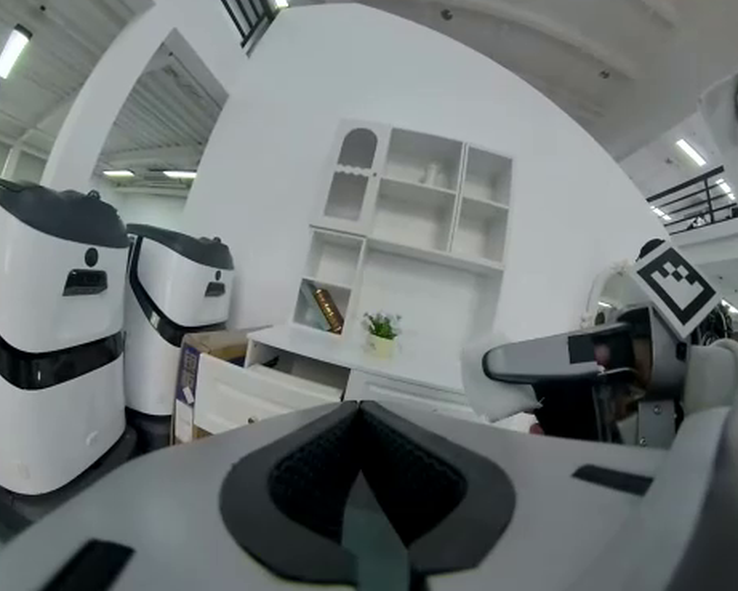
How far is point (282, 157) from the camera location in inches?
56.44

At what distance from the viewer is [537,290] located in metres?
1.34

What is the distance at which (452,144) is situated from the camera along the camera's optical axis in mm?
1173

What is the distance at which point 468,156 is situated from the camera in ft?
3.96

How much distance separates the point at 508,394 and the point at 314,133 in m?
1.79

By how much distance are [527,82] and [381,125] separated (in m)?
1.52

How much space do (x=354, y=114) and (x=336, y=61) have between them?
2.103 ft

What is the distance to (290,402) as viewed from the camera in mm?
529

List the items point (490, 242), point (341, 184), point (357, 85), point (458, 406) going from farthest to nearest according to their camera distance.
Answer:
1. point (357, 85)
2. point (490, 242)
3. point (341, 184)
4. point (458, 406)

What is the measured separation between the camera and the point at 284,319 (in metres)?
1.41

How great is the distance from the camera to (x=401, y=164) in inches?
54.43

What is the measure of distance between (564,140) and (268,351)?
2429 millimetres

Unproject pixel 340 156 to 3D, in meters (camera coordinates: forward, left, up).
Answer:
(1.158, 0.150, 0.737)

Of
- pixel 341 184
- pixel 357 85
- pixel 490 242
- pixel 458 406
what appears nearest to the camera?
pixel 458 406

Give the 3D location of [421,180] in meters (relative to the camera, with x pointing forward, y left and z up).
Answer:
(1.306, -0.311, 0.670)

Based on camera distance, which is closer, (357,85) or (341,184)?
(341,184)

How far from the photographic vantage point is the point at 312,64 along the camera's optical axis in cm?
145.8

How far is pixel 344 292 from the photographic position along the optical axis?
1370mm

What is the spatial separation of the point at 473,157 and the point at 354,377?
1310mm

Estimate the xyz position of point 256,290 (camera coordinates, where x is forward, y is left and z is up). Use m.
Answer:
(1.421, 0.698, 0.027)

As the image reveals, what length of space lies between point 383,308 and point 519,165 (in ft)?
4.36

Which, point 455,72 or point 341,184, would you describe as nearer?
point 341,184
